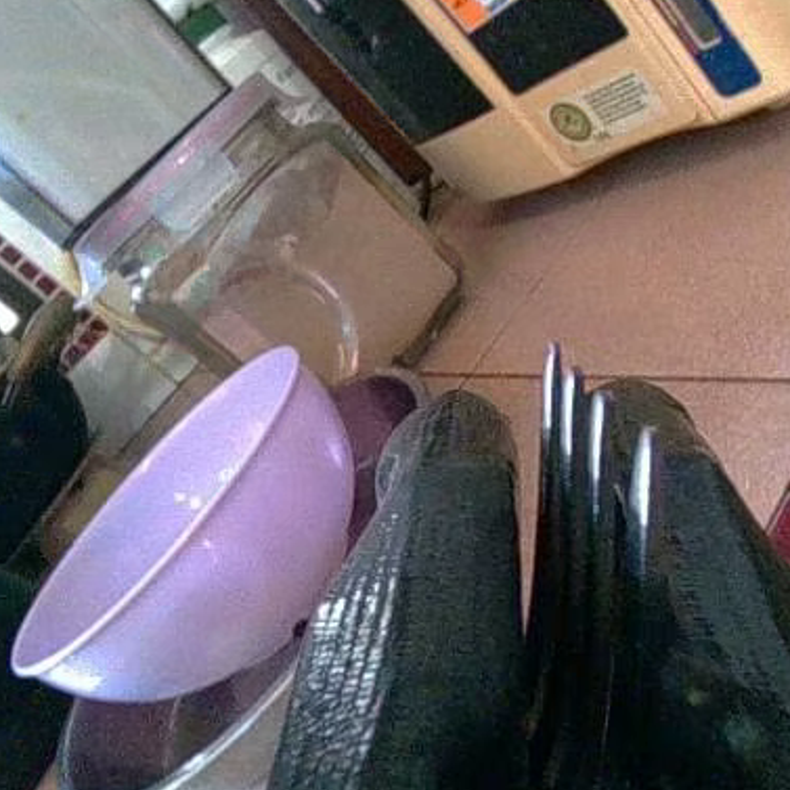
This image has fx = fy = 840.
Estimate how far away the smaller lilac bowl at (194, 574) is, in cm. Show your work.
Actual size ~ 12.2 cm
Endpoints: (92, 699), (334, 405)
Size in pixels = sqrt((334 - 92)**2 + (699 - 405)**2) = 381 px
Depth = focal length * actual size / size in pixels = 840 * 12.2 / 381 = 26.9 cm
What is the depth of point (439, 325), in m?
0.41
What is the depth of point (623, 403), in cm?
8.5
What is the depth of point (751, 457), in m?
0.21
